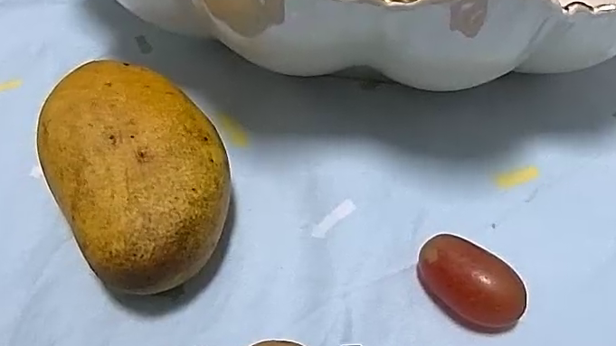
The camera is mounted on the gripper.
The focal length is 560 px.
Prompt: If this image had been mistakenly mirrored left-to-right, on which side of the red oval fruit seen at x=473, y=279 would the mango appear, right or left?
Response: Right.

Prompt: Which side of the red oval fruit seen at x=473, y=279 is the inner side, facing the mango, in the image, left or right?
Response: Left.

